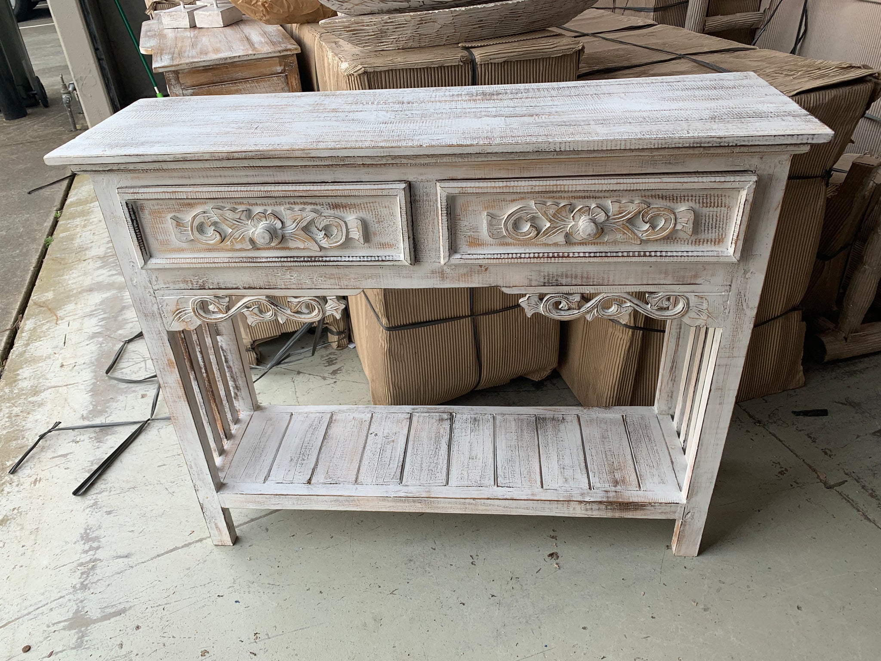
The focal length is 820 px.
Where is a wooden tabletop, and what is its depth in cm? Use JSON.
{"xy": [453, 120], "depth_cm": 126.6}
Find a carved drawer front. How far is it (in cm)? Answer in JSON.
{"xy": [594, 217], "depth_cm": 122.7}
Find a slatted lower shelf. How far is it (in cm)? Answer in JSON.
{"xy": [458, 459], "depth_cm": 165.5}
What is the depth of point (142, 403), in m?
2.080
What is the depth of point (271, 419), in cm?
180.8
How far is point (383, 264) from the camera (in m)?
1.290
